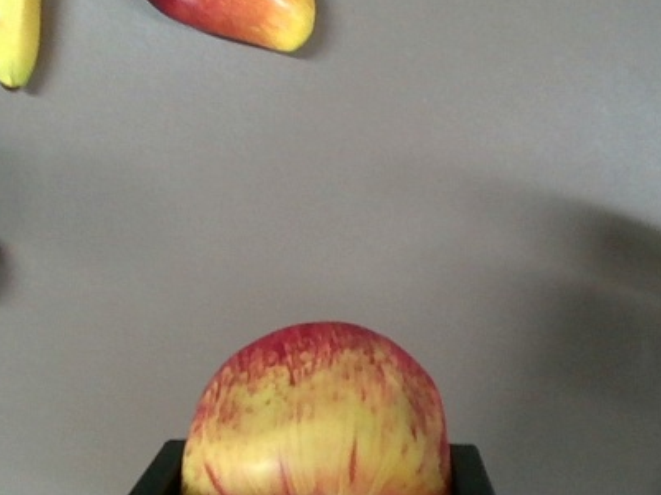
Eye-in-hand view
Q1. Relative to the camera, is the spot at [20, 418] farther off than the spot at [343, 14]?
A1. yes

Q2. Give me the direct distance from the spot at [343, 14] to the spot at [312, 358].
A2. Straight line: 329 mm.

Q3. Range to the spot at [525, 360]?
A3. It's 476 mm away.

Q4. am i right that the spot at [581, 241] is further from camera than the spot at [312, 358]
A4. yes

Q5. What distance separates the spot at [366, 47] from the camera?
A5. Close to 426 mm.

